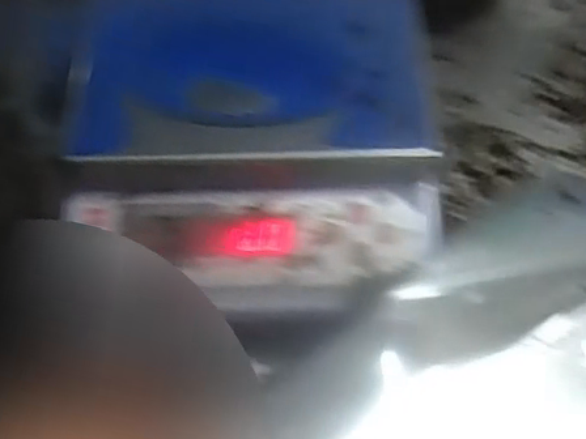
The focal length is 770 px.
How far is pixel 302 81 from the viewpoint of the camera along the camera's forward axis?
608 millimetres

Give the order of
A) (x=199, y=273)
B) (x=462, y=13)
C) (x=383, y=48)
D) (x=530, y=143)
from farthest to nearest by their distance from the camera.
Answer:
1. (x=462, y=13)
2. (x=530, y=143)
3. (x=383, y=48)
4. (x=199, y=273)

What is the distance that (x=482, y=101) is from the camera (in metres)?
0.738

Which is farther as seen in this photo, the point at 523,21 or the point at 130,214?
the point at 523,21

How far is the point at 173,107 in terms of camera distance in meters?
0.584

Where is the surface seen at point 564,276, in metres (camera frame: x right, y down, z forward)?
(0.198, 0.042, 0.573)

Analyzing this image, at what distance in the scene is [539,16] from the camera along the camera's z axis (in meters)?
0.808

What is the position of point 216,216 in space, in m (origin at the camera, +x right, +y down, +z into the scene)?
(-0.058, -0.002, 0.580)

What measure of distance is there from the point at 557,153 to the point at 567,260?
14.9 centimetres

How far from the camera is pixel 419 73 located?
60.0 cm

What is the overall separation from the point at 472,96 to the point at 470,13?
11.1 cm

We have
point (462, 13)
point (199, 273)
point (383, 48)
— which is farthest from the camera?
point (462, 13)

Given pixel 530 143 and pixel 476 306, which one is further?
pixel 530 143

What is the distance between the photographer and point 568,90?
743 mm

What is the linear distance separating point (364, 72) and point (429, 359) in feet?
0.740

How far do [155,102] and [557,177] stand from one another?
13.92 inches

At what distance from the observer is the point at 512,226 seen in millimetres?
608

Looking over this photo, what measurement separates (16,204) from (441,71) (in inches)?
17.15

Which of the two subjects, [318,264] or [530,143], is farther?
[530,143]

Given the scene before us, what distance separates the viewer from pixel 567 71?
2.490 ft

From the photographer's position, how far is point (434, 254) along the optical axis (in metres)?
0.568

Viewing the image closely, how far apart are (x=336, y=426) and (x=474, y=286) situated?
0.140 m

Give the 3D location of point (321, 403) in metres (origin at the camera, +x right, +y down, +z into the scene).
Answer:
(0.020, 0.129, 0.547)
